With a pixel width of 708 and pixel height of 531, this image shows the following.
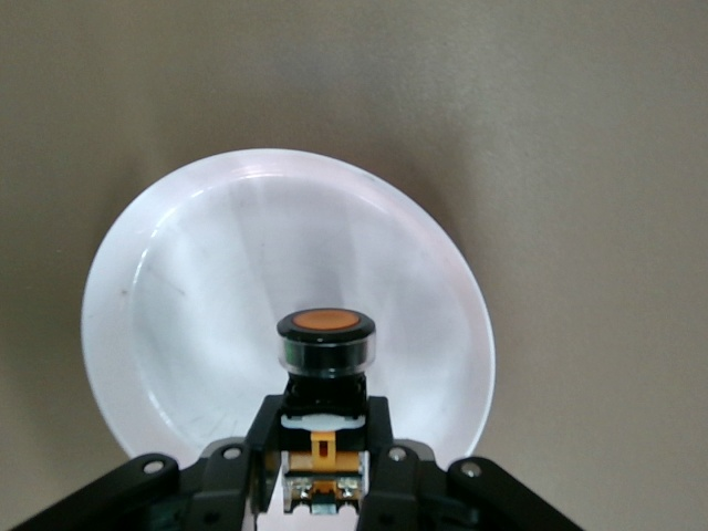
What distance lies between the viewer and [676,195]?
0.169 meters

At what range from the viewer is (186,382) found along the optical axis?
0.690 feet

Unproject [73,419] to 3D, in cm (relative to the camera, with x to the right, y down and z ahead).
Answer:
(-15.3, 8.2, 22.9)

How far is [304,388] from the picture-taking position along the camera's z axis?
5.48 inches

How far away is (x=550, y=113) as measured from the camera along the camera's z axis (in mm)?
167

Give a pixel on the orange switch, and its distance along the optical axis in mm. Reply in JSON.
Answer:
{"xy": [324, 341], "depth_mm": 134}

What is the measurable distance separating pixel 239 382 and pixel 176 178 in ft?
0.325

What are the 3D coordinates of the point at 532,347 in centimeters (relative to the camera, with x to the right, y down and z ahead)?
(7.9, 3.6, 19.1)

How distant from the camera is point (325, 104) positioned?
0.577 ft

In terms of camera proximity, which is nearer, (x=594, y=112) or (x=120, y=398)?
(x=594, y=112)

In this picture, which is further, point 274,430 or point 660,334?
point 660,334

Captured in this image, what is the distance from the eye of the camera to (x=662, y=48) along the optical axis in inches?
6.21

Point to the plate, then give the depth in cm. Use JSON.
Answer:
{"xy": [211, 299], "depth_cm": 19.8}

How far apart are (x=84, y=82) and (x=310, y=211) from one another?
0.116 metres

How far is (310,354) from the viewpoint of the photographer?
13.4cm

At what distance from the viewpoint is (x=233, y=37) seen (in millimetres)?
174

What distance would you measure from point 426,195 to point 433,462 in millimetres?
105

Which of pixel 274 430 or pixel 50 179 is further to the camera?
pixel 50 179

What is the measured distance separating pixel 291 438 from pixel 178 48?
161mm
